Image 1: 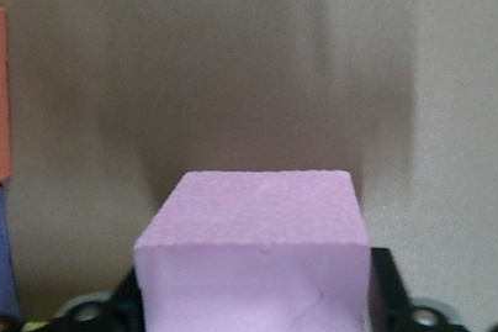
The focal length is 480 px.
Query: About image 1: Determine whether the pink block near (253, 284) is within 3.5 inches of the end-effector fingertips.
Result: Yep
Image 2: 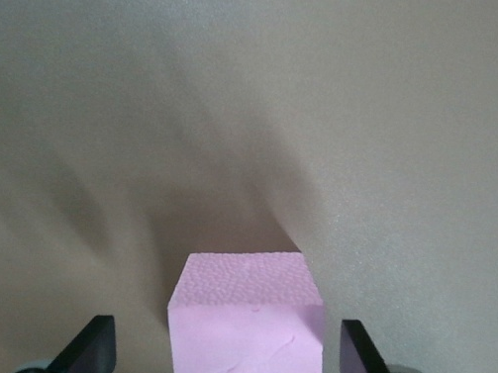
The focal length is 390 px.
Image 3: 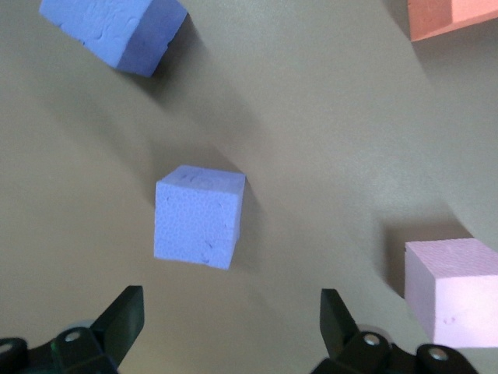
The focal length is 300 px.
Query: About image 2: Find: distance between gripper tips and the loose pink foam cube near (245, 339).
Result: 0.8 inches
